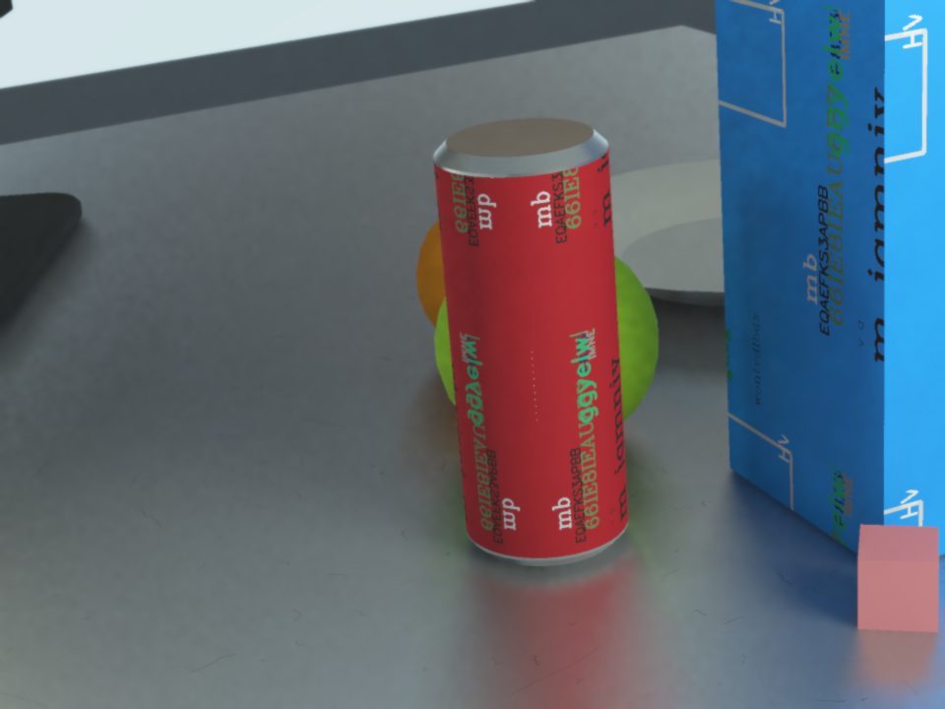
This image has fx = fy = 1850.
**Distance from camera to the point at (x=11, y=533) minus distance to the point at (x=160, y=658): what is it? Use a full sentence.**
The camera's distance to the point at (x=11, y=533) is greater than its distance to the point at (x=160, y=658) by 3.5 inches.

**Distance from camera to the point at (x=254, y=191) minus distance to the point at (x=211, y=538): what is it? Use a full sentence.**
The camera's distance to the point at (x=254, y=191) is greater than its distance to the point at (x=211, y=538) by 15.7 inches.

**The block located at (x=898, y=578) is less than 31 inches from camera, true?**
yes

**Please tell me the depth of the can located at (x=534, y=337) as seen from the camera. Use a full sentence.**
The can located at (x=534, y=337) has a depth from the camera of 21.8 inches.

